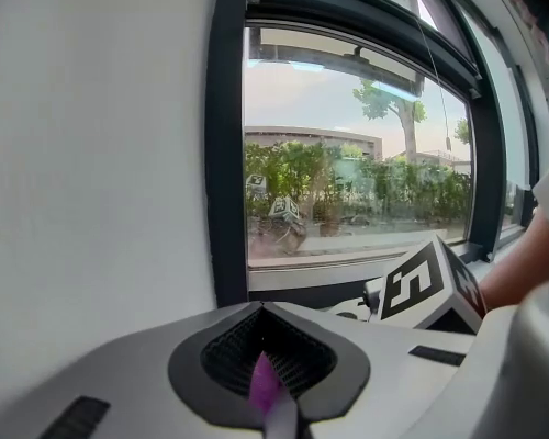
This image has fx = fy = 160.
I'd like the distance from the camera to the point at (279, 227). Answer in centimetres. 35.2 cm
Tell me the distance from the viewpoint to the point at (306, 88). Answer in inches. 11.9 in
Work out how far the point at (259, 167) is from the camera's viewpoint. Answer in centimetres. 32.1 cm
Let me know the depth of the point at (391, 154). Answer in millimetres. 359 mm
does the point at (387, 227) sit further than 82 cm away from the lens No
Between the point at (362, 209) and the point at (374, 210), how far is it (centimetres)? 3.7 cm
